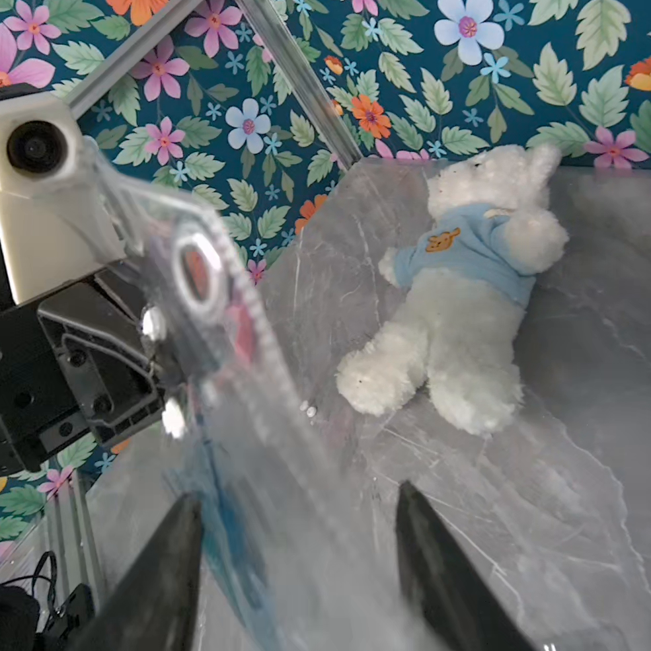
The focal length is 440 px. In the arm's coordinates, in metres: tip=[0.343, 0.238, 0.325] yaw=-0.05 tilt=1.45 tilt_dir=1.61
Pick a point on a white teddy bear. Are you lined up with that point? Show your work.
White teddy bear: at (497, 238)
Going straight down, the gripper lands: below the image
Error right in the image ≈ 0.089 m
Error up in the image ≈ 0.293 m
Image right, in the arm's axes = (cos(yaw), sin(yaw)) = (cos(-0.05), sin(-0.05)) = (0.999, -0.050)
Image up, in the arm's axes = (-sin(yaw), cos(yaw)) = (0.050, 0.999)
Move = error right · image right + error up · image up = 0.089 · (0.999, -0.050) + 0.293 · (0.050, 0.999) = (0.104, 0.288) m
Goal = tip + move = (0.343, 0.238) + (0.104, 0.288) = (0.447, 0.526) m
Distance to move = √(0.104² + 0.288²) = 0.306 m
Lined up (within 0.02 m)? 0.306 ≥ 0.02, so no
